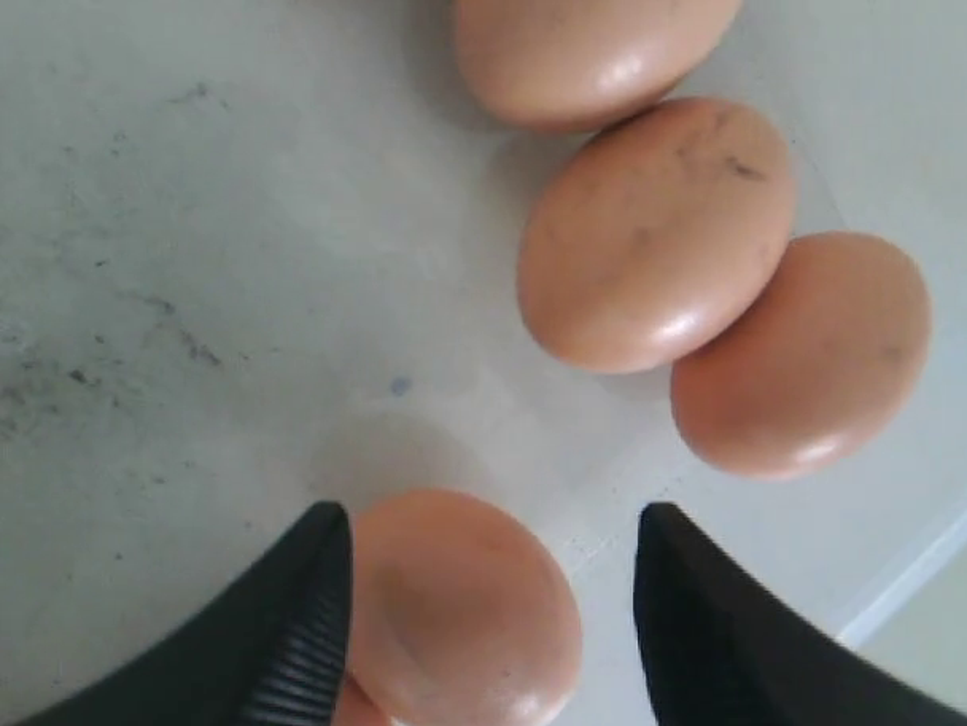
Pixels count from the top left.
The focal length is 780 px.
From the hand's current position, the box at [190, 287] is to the left.
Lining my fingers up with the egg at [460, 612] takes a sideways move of 0.7 cm left.
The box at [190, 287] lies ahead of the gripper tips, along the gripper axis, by 4.6 cm.
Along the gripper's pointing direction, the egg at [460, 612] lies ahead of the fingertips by 0.8 cm.
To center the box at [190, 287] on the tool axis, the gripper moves 6.0 cm left and 3.0 cm up.
